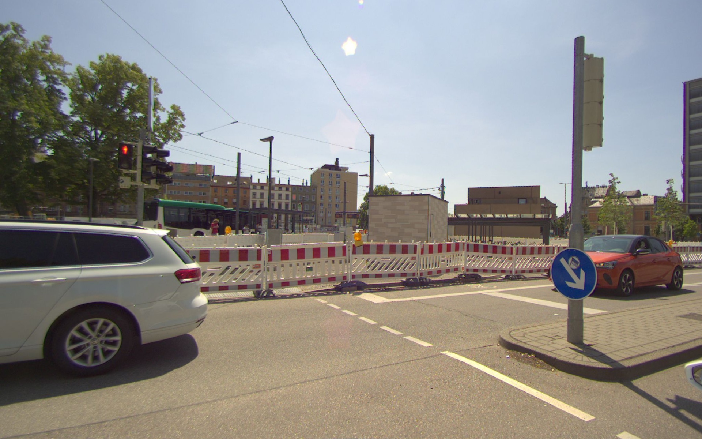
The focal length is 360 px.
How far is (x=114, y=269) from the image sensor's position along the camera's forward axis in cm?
362

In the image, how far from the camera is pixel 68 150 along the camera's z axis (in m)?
36.1

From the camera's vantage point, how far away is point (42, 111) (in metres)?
36.5

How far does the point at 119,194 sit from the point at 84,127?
387 inches

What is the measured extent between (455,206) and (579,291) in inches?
1554

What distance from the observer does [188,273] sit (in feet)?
13.0

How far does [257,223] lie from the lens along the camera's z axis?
2962 cm

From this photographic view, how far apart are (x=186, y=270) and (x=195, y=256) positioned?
0.63ft

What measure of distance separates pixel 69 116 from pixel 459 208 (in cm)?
4748

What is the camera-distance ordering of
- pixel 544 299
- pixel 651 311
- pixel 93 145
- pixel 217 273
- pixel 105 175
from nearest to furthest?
pixel 217 273 → pixel 651 311 → pixel 544 299 → pixel 105 175 → pixel 93 145

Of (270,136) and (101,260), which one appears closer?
(101,260)

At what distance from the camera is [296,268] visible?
12945mm

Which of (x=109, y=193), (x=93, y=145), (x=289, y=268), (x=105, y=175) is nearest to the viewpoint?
(x=289, y=268)

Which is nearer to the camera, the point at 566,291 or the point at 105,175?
the point at 566,291

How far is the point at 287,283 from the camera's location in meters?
8.54

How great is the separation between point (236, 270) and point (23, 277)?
29.4 ft

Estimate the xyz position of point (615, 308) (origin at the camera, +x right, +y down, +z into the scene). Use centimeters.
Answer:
(445, 141, 613)

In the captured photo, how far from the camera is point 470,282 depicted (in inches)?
409

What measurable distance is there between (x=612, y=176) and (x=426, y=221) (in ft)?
67.3

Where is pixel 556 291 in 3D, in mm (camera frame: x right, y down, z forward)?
(2574, 841, 4567)

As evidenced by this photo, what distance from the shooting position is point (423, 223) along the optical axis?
48.9 ft

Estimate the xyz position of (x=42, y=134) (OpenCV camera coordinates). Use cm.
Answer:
(-2985, -811, 3458)

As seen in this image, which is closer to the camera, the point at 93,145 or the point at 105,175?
the point at 105,175
